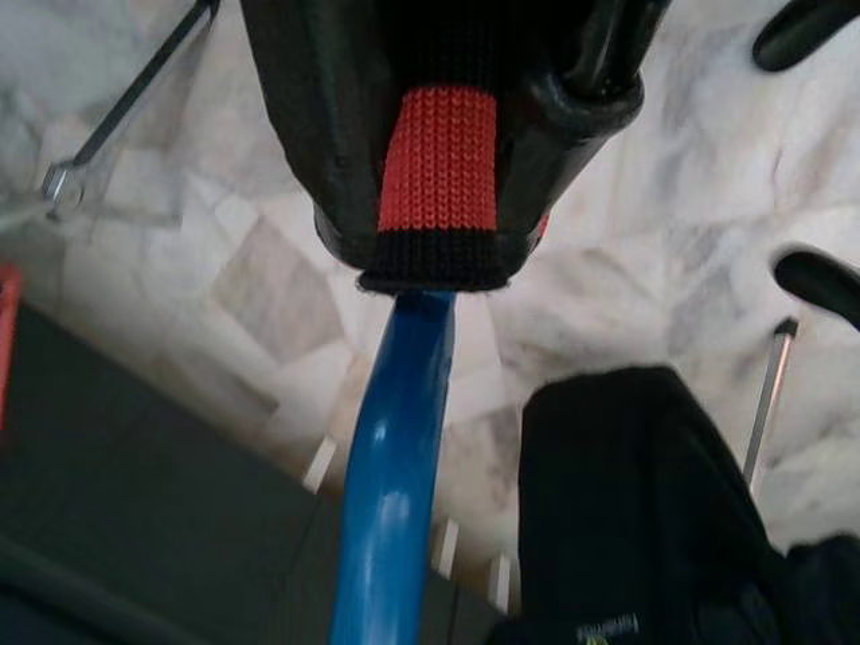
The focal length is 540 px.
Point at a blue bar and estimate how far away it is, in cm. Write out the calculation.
Location: (398, 433)
Opposite edges: (349, 464), (434, 474)
Apparent size = √((434 − 349)² + (474 − 464)²) = 86 px
Actual size ≈ 1.3 cm
Distance = focal length × actual size / apparent size = 540 × 1.3 / 86 = 8.2 cm
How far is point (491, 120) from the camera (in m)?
0.061
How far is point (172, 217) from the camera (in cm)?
101.4
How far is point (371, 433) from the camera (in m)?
0.079
